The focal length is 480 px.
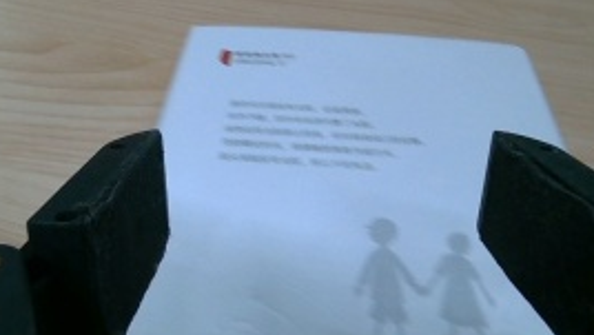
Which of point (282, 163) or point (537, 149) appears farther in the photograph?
point (282, 163)

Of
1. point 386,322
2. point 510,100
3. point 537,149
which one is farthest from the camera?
point 510,100

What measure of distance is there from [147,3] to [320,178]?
189 mm

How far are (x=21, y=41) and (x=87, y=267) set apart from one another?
240mm

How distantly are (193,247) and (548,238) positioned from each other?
0.095m

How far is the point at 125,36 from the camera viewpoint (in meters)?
0.263

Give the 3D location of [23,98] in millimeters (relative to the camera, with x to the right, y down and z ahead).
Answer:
(-134, -34, 230)

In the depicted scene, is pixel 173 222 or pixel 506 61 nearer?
pixel 173 222

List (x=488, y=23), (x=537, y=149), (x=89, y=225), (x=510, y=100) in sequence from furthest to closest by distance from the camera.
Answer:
(x=488, y=23), (x=510, y=100), (x=537, y=149), (x=89, y=225)

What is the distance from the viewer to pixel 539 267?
0.276ft

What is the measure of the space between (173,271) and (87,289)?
70 mm

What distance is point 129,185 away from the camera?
0.081 metres

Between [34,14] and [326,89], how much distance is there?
0.196 meters

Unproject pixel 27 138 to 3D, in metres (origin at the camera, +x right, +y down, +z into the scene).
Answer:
(-0.122, -0.013, 0.215)

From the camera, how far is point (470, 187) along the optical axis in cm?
15.9

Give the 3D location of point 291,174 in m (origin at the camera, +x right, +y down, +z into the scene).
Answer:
(-0.002, 0.002, 0.159)

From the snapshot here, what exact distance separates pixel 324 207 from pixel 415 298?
37 mm

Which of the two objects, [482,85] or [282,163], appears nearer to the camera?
[282,163]

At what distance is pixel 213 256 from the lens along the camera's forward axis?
140 millimetres

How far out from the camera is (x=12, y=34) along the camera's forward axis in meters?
0.260

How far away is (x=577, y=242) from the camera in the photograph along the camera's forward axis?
0.075m

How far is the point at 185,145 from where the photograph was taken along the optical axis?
0.542 feet

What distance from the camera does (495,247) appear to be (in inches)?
3.85
